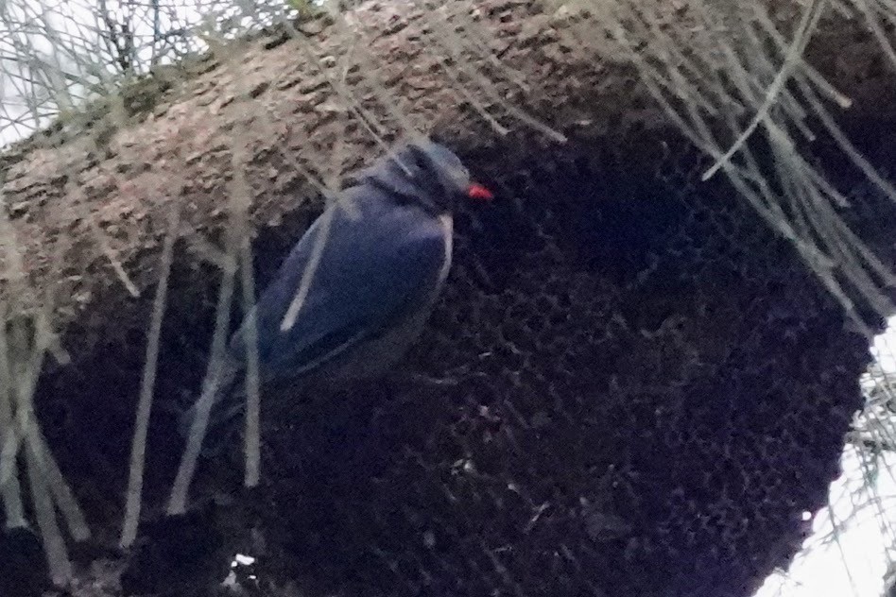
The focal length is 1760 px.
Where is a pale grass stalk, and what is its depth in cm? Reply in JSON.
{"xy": [147, 388], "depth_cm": 61.0}
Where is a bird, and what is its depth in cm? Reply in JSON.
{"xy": [355, 279], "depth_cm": 76.8}
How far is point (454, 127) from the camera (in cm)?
73.4
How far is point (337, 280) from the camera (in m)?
0.764
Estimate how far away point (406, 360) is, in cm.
77.7
